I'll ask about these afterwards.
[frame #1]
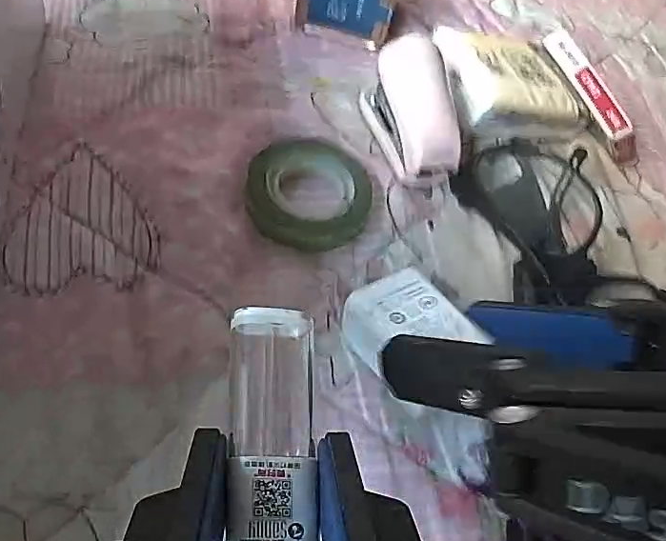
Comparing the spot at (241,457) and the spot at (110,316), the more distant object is the spot at (110,316).
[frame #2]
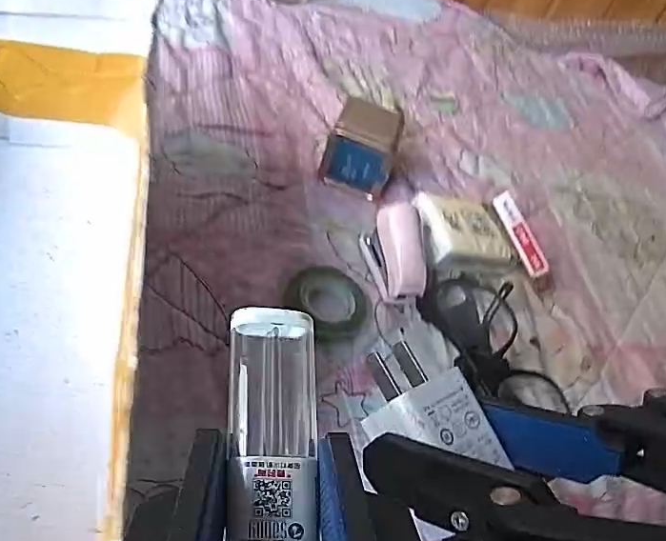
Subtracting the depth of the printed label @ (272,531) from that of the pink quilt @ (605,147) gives 530mm.
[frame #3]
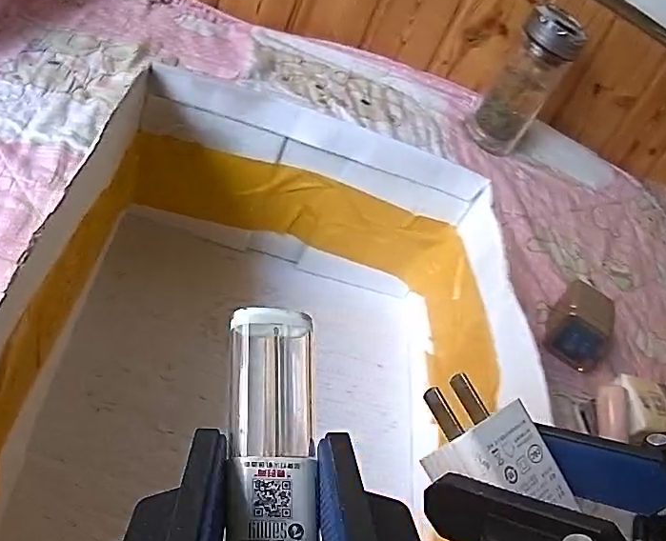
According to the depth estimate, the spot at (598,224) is 665mm from the camera.
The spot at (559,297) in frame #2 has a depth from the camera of 429mm.
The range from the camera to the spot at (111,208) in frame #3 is 331mm.
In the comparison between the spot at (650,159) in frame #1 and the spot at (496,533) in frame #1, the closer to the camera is the spot at (496,533) in frame #1.
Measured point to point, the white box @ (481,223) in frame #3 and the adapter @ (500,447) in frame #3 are 222mm apart.
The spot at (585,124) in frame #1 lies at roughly 274mm from the camera.
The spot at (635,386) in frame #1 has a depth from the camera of 101mm.
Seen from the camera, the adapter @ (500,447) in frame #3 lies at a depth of 148mm.
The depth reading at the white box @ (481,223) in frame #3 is 351mm.
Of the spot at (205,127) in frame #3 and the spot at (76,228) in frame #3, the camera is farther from the spot at (205,127) in frame #3.
